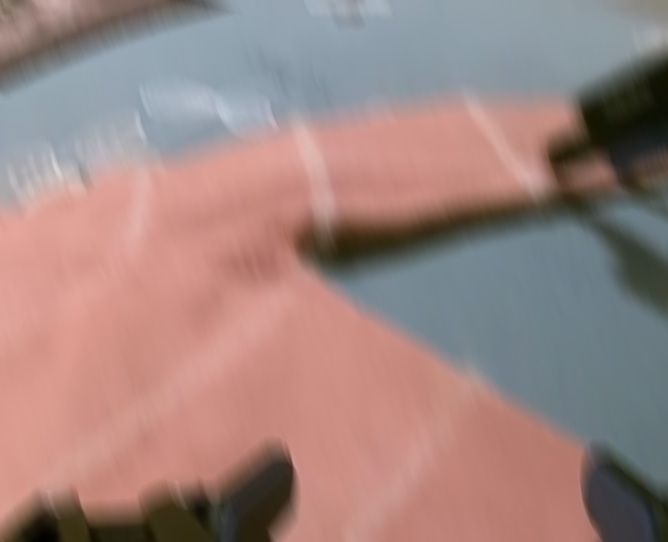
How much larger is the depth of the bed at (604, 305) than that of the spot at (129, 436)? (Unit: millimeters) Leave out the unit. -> 36
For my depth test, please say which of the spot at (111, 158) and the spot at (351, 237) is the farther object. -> spot at (111, 158)
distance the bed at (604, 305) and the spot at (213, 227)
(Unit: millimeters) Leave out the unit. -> 190
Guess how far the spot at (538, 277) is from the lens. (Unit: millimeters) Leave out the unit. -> 256
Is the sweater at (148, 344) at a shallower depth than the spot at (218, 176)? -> Yes.
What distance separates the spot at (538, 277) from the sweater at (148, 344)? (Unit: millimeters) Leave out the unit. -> 173
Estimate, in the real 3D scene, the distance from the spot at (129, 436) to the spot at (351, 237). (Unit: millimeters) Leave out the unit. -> 135
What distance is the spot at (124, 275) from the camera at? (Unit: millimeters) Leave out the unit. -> 271
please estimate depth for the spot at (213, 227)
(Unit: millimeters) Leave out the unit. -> 293
